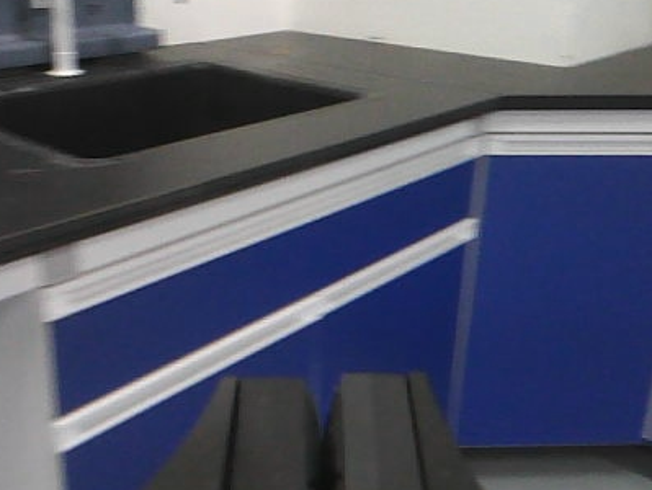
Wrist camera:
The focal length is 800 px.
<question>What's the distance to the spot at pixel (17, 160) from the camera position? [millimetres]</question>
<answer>879 mm</answer>
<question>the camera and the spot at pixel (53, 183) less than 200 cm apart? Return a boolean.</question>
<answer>true</answer>
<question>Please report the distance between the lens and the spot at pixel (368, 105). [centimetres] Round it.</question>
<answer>114 cm</answer>
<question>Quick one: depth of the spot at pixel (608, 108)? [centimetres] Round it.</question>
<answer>126 cm</answer>
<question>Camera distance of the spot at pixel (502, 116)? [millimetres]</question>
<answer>1257 mm</answer>
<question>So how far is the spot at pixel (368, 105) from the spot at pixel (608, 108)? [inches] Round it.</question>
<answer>16 in</answer>
